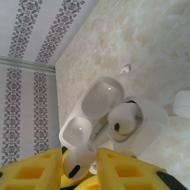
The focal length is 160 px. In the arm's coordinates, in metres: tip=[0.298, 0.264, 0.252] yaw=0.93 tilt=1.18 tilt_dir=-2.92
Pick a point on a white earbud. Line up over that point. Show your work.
White earbud: pixel (78, 161)
Where the gripper would land: (79, 155)
Error right in the picture ~ 0.002 m
Error up in the picture ~ -0.003 m
Picture right, in the arm's axes = (cos(yaw), sin(yaw)) = (cos(0.93), sin(0.93)) = (0.598, 0.802)
Picture up, in the arm's axes = (-sin(yaw), cos(yaw)) = (-0.802, 0.598)
Move = error right * picture right + error up * picture up = 0.002 * (0.598, 0.802) + (-0.003) * (-0.802, 0.598) = (0.004, 0.000) m
New position = tip + move = (0.298, 0.264) + (0.004, 0.000) = (0.302, 0.264) m
Distance to move = sqrt(0.004**2 + 0.000**2) = 0.004 m
Lined up already (within 0.02 m)? 0.004 < 0.02, so yes
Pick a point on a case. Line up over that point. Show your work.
Case: pixel (150, 119)
Where the gripper would land: (79, 155)
Error right in the picture ~ 0.034 m
Error up in the picture ~ 0.020 m
Picture right, in the arm's axes = (cos(yaw), sin(yaw)) = (cos(0.93), sin(0.93)) = (0.598, 0.802)
Picture up, in the arm's axes = (-sin(yaw), cos(yaw)) = (-0.802, 0.598)
Move = error right * picture right + error up * picture up = 0.034 * (0.598, 0.802) + 0.020 * (-0.802, 0.598) = (0.004, 0.039) m
New position = tip + move = (0.298, 0.264) + (0.004, 0.039) = (0.302, 0.303) m
Distance to move = sqrt(0.004**2 + 0.039**2) = 0.039 m
Lined up already (within 0.02 m)? 0.039 >= 0.02, so no
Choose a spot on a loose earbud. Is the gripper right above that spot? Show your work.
Loose earbud: pixel (125, 69)
Where the gripper would land: (79, 155)
Error right in the picture ~ -0.180 m (as if seen from straight overhead; perspective puts the point's pixel right of the landing spot)
Error up in the picture ~ 0.158 m
Picture right, in the arm's axes = (cos(yaw), sin(yaw)) = (cos(0.93), sin(0.93)) = (0.598, 0.802)
Picture up, in the arm's axes = (-sin(yaw), cos(yaw)) = (-0.802, 0.598)
Move = error right * picture right + error up * picture up = -0.180 * (0.598, 0.802) + 0.158 * (-0.802, 0.598) = (-0.234, -0.050) m
New position = tip + move = (0.298, 0.264) + (-0.234, -0.050) = (0.064, 0.214) m
Distance to move = sqrt((-0.234)**2 + (-0.050)**2) = 0.239 m
Lined up (within 0.02 m)? 0.239 >= 0.02, so no
